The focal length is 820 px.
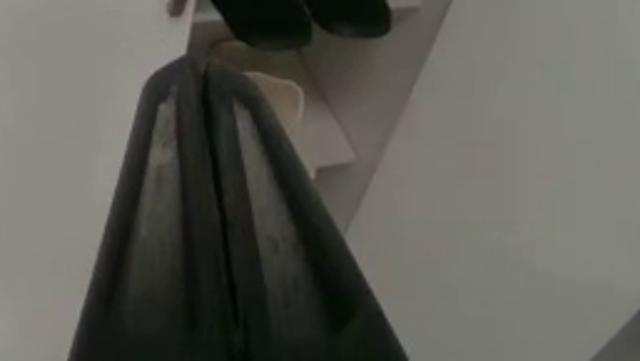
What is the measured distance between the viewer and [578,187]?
0.701 metres

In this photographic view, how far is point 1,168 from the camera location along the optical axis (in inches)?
24.18

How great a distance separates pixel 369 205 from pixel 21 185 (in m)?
0.412

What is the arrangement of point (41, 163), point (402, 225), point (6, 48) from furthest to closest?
point (402, 225), point (41, 163), point (6, 48)

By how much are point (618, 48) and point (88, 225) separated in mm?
449

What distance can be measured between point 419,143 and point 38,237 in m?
0.379

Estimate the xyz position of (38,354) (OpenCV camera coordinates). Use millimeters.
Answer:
(-304, 191, 854)

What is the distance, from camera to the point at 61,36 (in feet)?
1.779

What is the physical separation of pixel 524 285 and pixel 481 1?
0.826 feet

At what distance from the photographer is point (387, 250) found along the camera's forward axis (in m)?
0.922

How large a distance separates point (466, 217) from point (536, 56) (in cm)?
18.3

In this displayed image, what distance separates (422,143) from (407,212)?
83 mm

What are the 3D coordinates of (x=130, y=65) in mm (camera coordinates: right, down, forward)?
(-142, -86, 594)

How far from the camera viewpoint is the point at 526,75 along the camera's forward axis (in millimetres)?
711

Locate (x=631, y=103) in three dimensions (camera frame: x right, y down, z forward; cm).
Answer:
(21.6, -5.7, 64.3)

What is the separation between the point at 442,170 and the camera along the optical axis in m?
0.823

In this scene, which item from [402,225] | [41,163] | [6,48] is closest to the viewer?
[6,48]

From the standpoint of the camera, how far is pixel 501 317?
0.813m

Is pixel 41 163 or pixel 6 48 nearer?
pixel 6 48

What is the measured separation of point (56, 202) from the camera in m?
0.676

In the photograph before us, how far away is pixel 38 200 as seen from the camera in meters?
0.664

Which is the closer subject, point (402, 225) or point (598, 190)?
point (598, 190)
